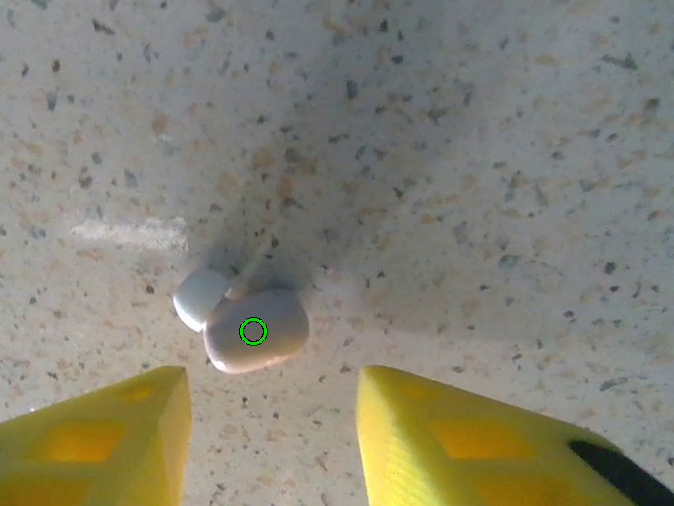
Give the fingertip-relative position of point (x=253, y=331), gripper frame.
left 0.1 inches, then up 0.3 inches, then forward 0.3 inches
